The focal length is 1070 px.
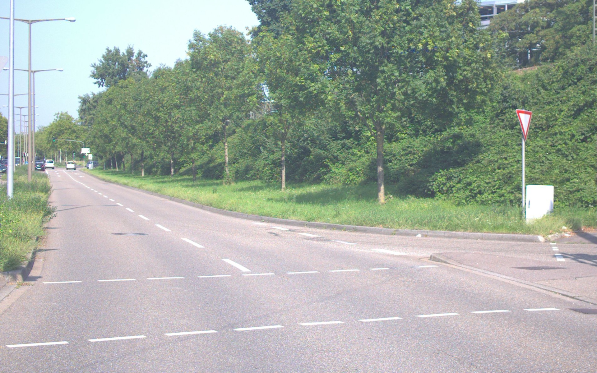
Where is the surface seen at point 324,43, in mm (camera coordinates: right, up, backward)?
(848, 4199, -32265)

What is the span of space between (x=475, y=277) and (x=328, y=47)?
57.6ft

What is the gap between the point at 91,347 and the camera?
924cm

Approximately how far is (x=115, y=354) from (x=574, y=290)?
706cm

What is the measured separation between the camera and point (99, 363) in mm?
8500

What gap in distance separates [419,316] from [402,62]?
1014 inches

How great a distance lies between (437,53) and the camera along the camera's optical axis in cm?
3252

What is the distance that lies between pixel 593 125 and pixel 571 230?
9008 mm

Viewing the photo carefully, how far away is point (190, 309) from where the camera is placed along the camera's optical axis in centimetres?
1176

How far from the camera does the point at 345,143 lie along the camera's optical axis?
50.2 m

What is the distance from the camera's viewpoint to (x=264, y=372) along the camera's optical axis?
26.7 feet

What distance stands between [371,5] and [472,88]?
4434 millimetres

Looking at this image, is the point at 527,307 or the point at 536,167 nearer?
the point at 527,307

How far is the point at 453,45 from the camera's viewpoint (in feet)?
101

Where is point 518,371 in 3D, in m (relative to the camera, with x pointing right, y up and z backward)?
(1.73, -1.46, -8.29)

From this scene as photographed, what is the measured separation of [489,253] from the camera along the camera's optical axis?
66.9 ft

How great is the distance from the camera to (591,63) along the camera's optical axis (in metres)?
37.3

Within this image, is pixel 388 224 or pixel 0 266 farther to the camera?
pixel 388 224

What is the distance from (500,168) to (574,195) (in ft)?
14.4

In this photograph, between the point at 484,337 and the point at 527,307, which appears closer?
the point at 484,337

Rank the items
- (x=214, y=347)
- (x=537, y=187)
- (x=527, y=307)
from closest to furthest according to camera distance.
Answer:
1. (x=214, y=347)
2. (x=527, y=307)
3. (x=537, y=187)

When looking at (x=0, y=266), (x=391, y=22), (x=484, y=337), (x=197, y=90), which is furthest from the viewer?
(x=197, y=90)

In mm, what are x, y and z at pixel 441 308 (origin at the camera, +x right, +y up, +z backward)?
(1626, -1401, -11901)
